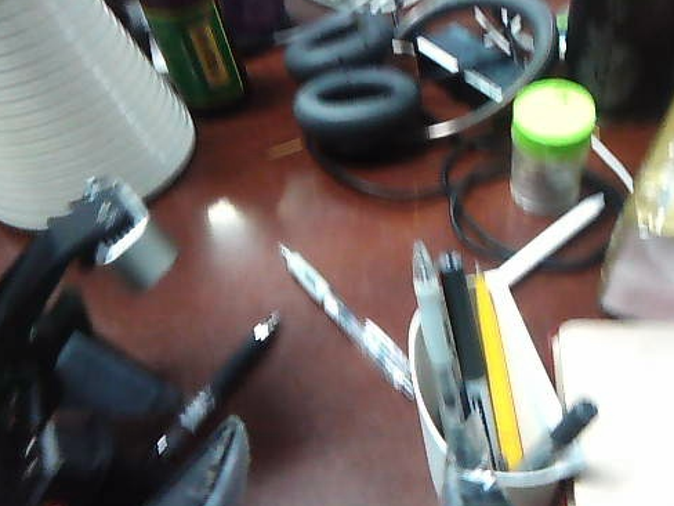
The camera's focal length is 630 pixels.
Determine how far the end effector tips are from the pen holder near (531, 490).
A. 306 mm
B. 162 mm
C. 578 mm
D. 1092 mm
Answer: B. 162 mm
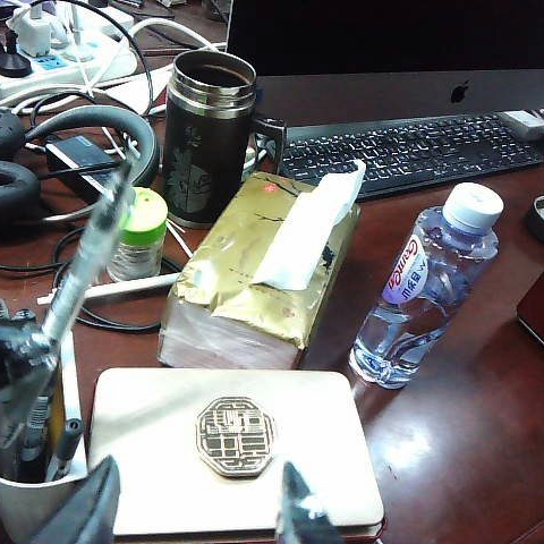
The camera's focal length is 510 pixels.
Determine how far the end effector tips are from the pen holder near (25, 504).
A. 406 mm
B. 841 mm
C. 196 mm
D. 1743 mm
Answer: C. 196 mm
